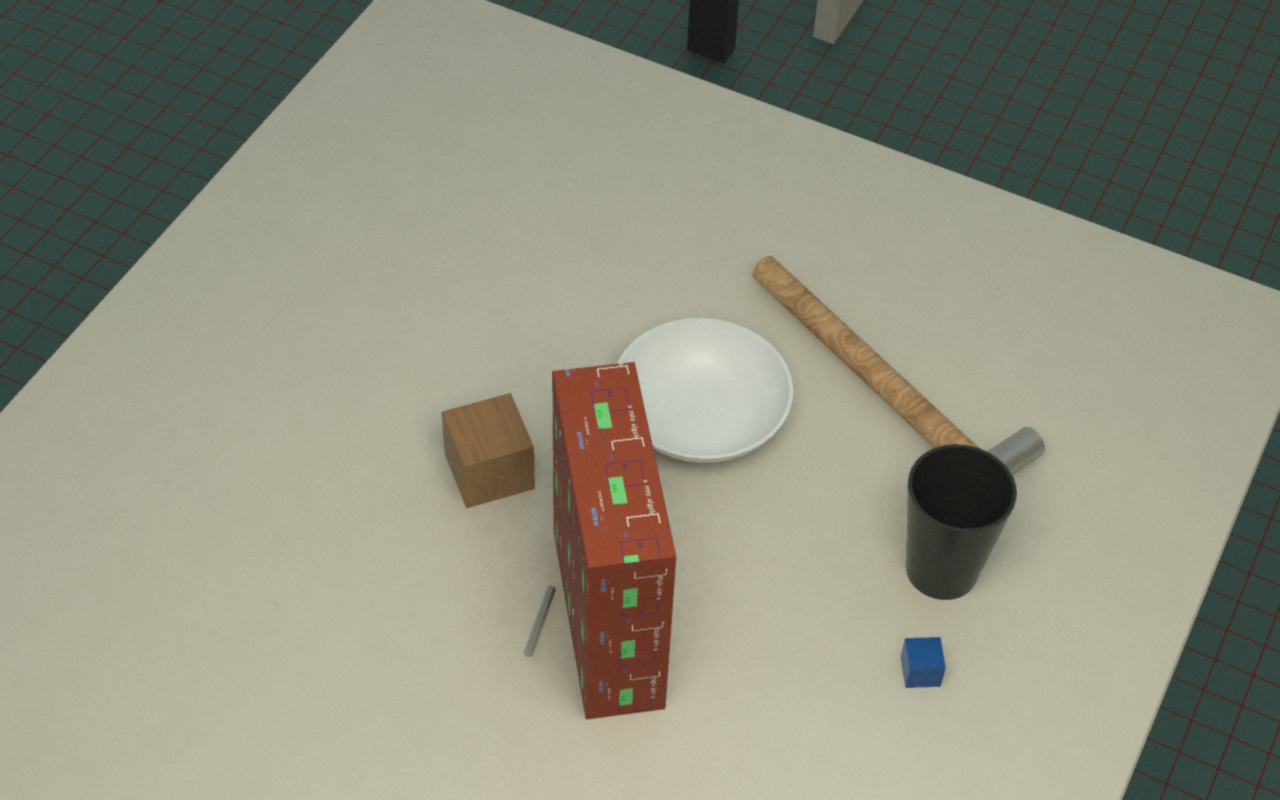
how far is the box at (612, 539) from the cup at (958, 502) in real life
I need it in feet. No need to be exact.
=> 1 foot
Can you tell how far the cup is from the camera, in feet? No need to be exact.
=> 5 feet
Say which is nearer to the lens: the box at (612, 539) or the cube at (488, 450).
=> the box
